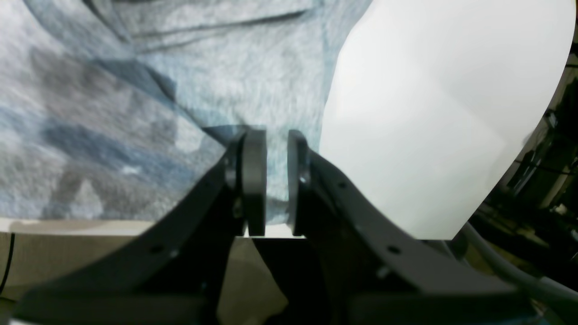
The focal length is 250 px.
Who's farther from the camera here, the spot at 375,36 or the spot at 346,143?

The spot at 346,143.

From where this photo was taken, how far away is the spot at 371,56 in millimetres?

170 mm.

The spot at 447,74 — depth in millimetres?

212 mm.

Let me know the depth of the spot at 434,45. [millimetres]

190 mm.

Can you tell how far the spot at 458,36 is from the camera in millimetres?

197 mm.

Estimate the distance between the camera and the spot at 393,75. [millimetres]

187 mm.

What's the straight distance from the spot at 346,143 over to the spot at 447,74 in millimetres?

109 mm.

